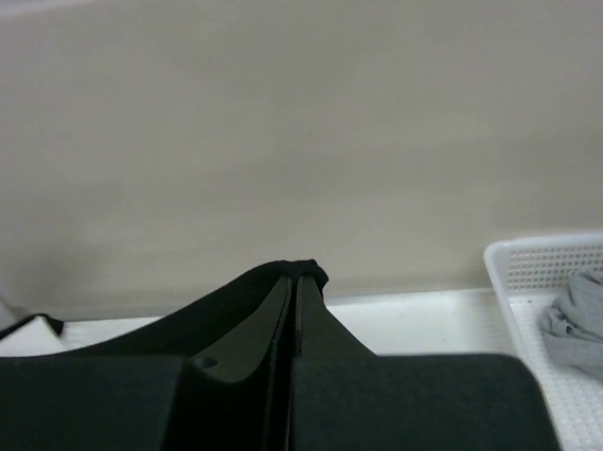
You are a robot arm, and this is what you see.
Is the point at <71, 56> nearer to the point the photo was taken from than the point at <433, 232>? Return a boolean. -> True
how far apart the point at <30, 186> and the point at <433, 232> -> Approximately 658 millimetres.
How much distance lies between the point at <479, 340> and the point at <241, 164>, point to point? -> Approximately 471 millimetres.
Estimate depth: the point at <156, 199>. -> Approximately 671 millimetres.
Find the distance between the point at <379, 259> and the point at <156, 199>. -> Approximately 387 millimetres.
